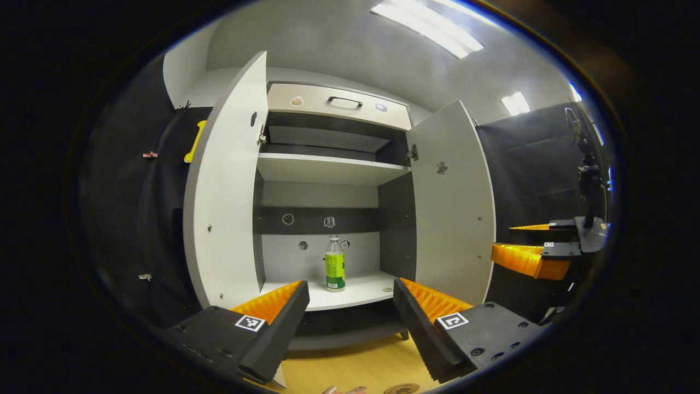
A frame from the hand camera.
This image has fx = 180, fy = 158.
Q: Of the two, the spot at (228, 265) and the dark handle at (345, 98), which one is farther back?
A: dark handle at (345, 98)
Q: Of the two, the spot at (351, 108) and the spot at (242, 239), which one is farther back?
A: spot at (351, 108)
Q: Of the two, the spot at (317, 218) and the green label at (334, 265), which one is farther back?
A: spot at (317, 218)
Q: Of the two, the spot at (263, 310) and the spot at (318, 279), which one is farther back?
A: spot at (318, 279)
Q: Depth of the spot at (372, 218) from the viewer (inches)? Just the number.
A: 29.6
